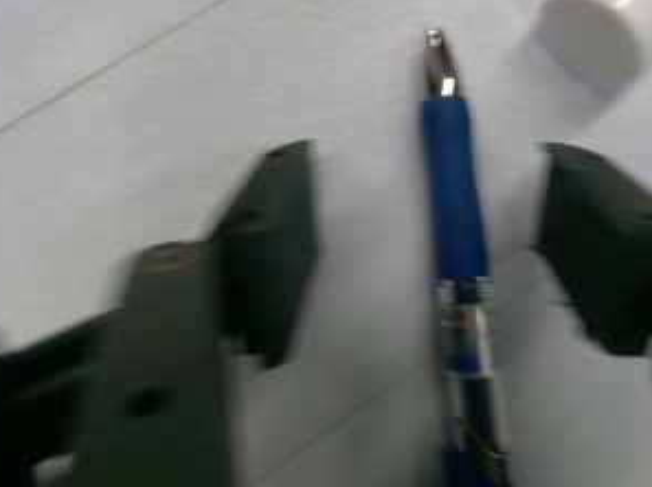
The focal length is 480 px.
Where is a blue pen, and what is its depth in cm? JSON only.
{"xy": [477, 448], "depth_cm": 9.1}
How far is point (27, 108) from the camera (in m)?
0.102
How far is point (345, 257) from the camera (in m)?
0.107
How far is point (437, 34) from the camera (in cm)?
10.9
